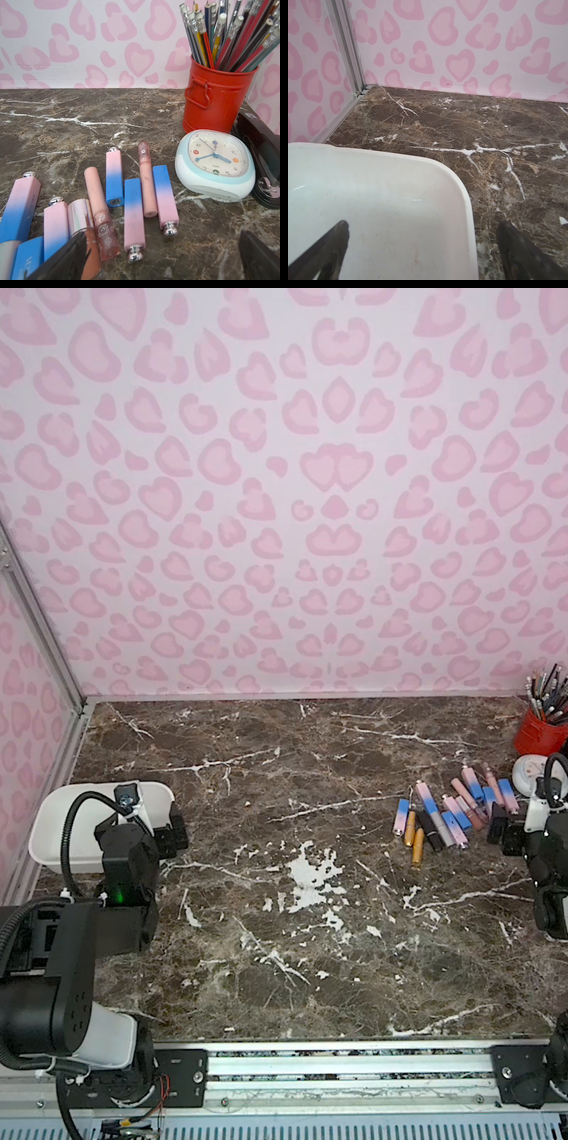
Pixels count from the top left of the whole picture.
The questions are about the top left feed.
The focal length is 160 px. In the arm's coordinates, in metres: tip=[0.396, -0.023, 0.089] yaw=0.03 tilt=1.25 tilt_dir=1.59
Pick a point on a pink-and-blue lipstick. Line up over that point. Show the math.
Pink-and-blue lipstick: at (133, 213)
Going straight down, the gripper lands at: (161, 261)
Gap right in the picture ≈ -0.030 m
Gap up in the picture ≈ 0.036 m
Picture right, in the arm's axes = (cos(yaw), sin(yaw)) = (cos(0.03), sin(0.03)) = (1.000, 0.030)
Picture up, in the arm's axes = (-sin(yaw), cos(yaw)) = (-0.030, 1.000)
Move = gap right × picture right + gap up × picture up = -0.030 × (1.000, 0.030) + 0.036 × (-0.030, 1.000) = (-0.031, 0.035) m
Goal = tip + move = (0.396, -0.023) + (-0.031, 0.035) = (0.365, 0.012) m
Distance to move = √((-0.031)² + 0.035²) = 0.047 m
Already lined up (within 0.02 m)? 0.047 ≥ 0.02, so no
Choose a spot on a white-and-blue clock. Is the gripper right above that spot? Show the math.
White-and-blue clock: at (215, 165)
Going straight down, the gripper lands at: (161, 261)
Gap right in the picture ≈ 0.067 m
Gap up in the picture ≈ 0.089 m
Picture right, in the arm's axes = (cos(yaw), sin(yaw)) = (cos(0.03), sin(0.03)) = (1.000, 0.030)
Picture up, in the arm's axes = (-sin(yaw), cos(yaw)) = (-0.030, 1.000)
Move = gap right × picture right + gap up × picture up = 0.067 × (1.000, 0.030) + 0.089 × (-0.030, 1.000) = (0.064, 0.091) m
Goal = tip + move = (0.396, -0.023) + (0.064, 0.091) = (0.460, 0.068) m
Distance to move = √(0.064² + 0.091²) = 0.111 m
Lined up (within 0.02 m)? 0.111 ≥ 0.02, so no
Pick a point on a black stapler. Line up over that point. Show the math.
Black stapler: at (273, 155)
Going straight down, the gripper lands at: (161, 261)
Gap right in the picture ≈ 0.134 m
Gap up in the picture ≈ 0.093 m
Picture right, in the arm's axes = (cos(yaw), sin(yaw)) = (cos(0.03), sin(0.03)) = (1.000, 0.030)
Picture up, in the arm's axes = (-sin(yaw), cos(yaw)) = (-0.030, 1.000)
Move = gap right × picture right + gap up × picture up = 0.134 × (1.000, 0.030) + 0.093 × (-0.030, 1.000) = (0.131, 0.097) m
Goal = tip + move = (0.396, -0.023) + (0.131, 0.097) = (0.527, 0.074) m
Distance to move = √(0.131² + 0.097²) = 0.163 m
Already lined up (within 0.02 m)? 0.163 ≥ 0.02, so no
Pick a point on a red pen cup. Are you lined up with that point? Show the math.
Red pen cup: at (214, 102)
Going straight down, the gripper lands at: (161, 261)
Gap right in the picture ≈ 0.074 m
Gap up in the picture ≈ 0.165 m
Picture right, in the arm's axes = (cos(yaw), sin(yaw)) = (cos(0.03), sin(0.03)) = (1.000, 0.030)
Picture up, in the arm's axes = (-sin(yaw), cos(yaw)) = (-0.030, 1.000)
Move = gap right × picture right + gap up × picture up = 0.074 × (1.000, 0.030) + 0.165 × (-0.030, 1.000) = (0.069, 0.167) m
Goal = tip + move = (0.396, -0.023) + (0.069, 0.167) = (0.465, 0.144) m
Distance to move = √(0.069² + 0.167²) = 0.181 m
Lined up (within 0.02 m)? 0.181 ≥ 0.02, so no
